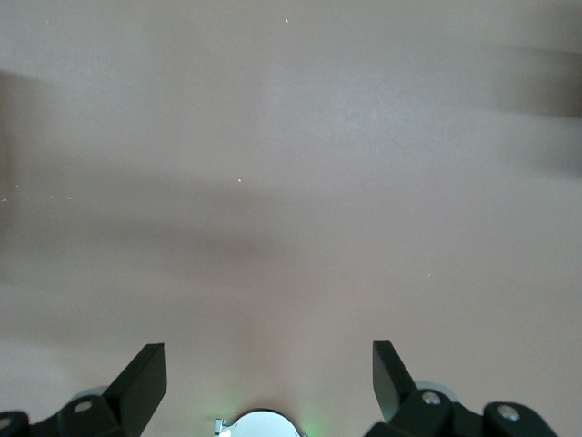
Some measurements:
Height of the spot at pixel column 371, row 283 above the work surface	0.0 inches
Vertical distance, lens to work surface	24.5 inches
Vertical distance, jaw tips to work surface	18.8 inches
